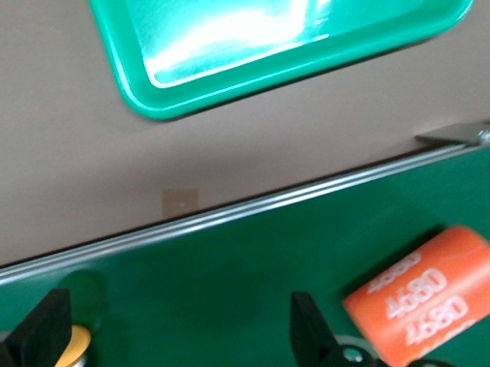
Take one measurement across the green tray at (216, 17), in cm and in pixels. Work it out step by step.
Real size ≈ 24.2 cm
Edges: (98, 25), (453, 25)
Size in the image = 453 - 98 = 355 px
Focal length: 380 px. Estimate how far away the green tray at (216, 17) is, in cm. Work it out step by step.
Distance from the camera = focal length · real size / size in the image = 380 · 24.2 / 355 = 25.9 cm
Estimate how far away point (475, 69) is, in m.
0.280
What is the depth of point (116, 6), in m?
0.265
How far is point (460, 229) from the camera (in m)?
0.218
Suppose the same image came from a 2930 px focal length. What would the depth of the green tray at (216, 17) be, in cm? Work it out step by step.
Distance from the camera = focal length · real size / size in the image = 2930 · 24.2 / 355 = 199.7 cm
